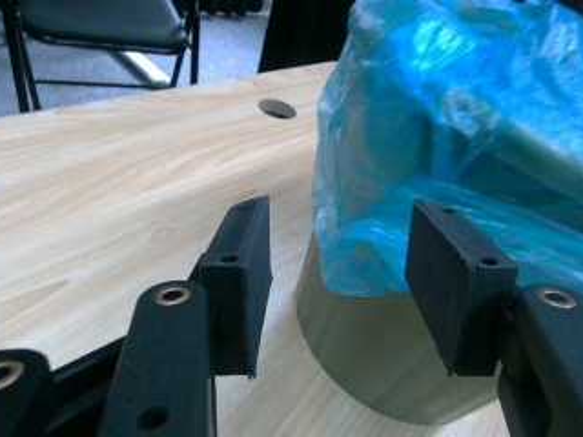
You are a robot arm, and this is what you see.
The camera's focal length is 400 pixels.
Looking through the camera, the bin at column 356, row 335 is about 22.4 cm away.
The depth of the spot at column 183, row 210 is 33.4 cm.
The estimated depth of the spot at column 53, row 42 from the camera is 90.7 cm.
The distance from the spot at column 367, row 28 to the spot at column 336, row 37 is 151.7 cm.
